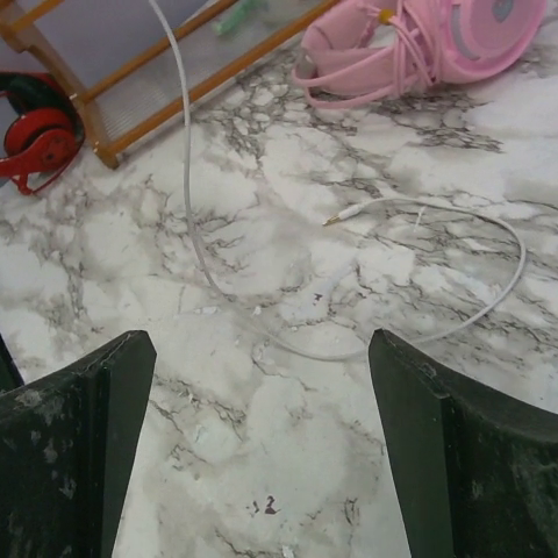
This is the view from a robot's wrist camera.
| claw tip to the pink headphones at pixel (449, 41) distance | 0.301 m |
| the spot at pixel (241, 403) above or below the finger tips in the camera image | below |
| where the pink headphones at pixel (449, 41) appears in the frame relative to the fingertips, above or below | above |
